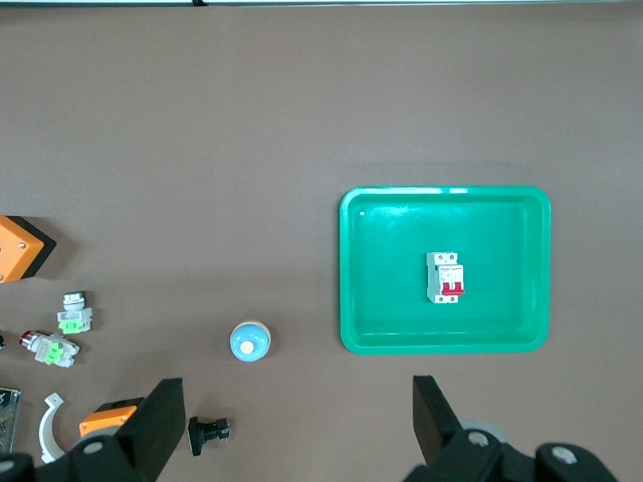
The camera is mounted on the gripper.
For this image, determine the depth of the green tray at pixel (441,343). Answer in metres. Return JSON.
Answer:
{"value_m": 0.620}
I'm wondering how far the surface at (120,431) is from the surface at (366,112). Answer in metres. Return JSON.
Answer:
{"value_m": 0.584}
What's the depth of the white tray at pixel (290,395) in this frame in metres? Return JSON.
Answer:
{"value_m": null}
